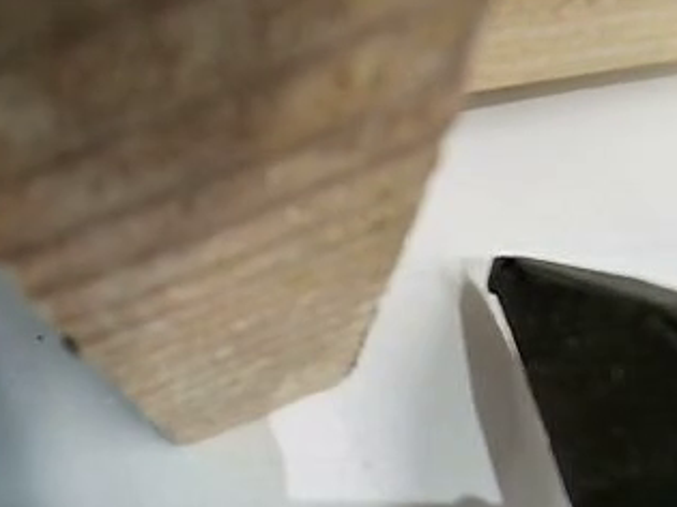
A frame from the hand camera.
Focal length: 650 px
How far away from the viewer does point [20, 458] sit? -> It's roughly 0.086 meters from the lens.
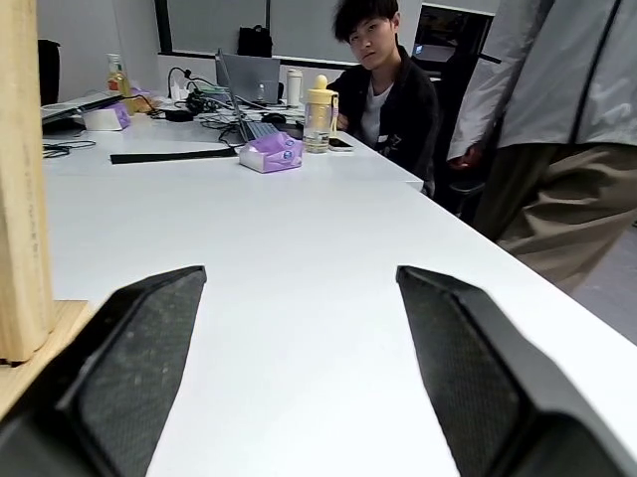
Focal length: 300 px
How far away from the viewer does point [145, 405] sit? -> It's roughly 0.066 meters from the lens.
